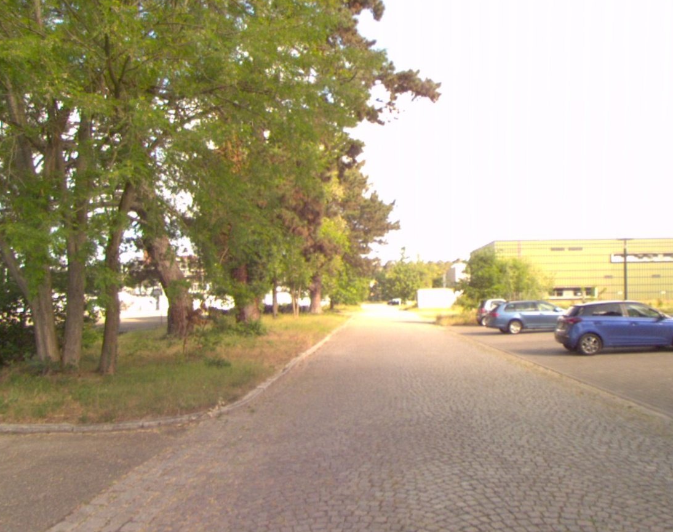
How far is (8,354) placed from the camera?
34.2ft

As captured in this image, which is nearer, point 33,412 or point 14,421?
point 14,421

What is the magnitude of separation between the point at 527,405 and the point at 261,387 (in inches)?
193

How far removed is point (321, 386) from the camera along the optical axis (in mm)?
11117

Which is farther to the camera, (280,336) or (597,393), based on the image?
(280,336)

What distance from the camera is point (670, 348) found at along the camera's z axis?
47.7 feet

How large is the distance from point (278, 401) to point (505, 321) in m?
16.8

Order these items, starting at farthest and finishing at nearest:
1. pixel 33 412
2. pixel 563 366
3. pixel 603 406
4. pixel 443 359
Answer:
pixel 443 359 → pixel 563 366 → pixel 603 406 → pixel 33 412

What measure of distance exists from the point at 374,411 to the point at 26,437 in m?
4.64

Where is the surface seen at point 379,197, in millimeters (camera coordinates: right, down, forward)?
(3263, -4684, 39998)

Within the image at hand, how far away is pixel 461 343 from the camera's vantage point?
2039cm

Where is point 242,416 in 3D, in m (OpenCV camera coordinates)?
(-1.41, 2.31, 8.50)

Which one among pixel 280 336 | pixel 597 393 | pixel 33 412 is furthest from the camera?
pixel 280 336

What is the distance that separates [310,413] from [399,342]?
12.7 meters

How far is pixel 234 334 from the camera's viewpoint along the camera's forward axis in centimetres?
1856

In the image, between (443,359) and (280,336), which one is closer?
(443,359)

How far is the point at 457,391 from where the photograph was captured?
984cm

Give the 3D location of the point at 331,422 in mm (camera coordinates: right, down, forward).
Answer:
(-40, 2211, 7734)

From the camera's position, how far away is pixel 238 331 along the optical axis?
19123 mm

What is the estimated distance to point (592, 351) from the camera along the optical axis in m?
14.8

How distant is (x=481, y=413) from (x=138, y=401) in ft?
16.9

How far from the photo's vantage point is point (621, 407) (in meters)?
8.75

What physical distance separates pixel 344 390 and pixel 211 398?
8.48 feet
